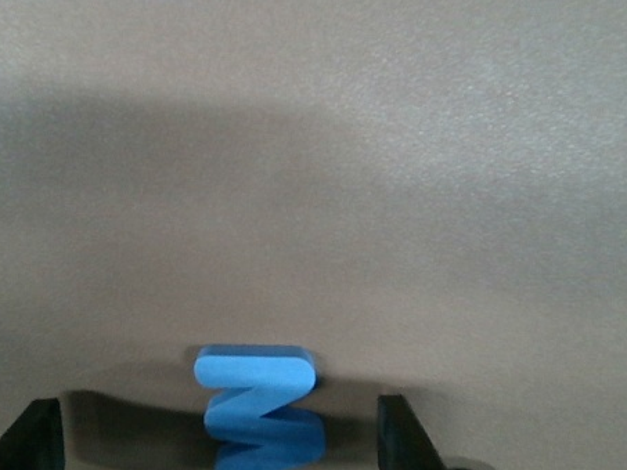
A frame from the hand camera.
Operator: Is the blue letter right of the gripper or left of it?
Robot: Right.
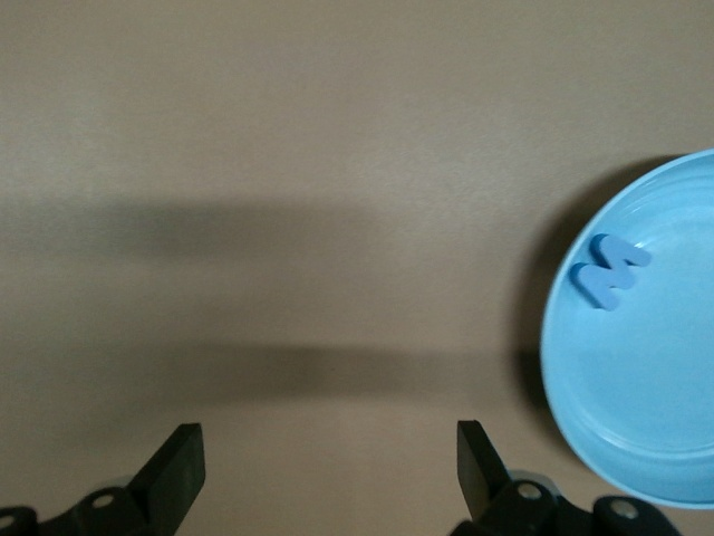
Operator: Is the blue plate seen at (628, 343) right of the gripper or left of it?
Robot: Right.
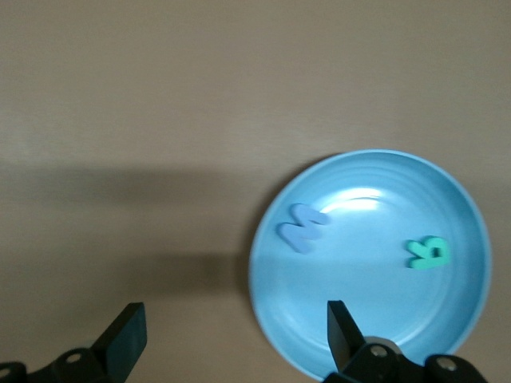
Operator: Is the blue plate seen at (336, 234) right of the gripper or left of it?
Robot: Right.
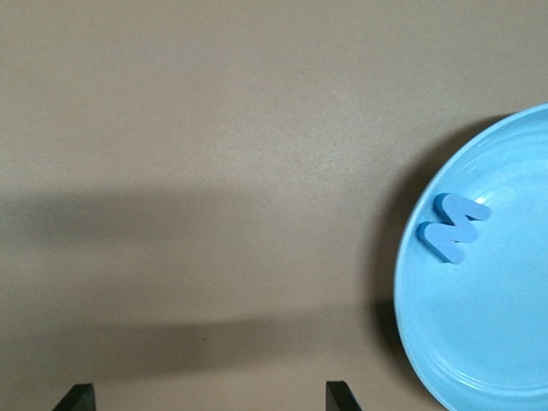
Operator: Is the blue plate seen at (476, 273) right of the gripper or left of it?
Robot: Right.
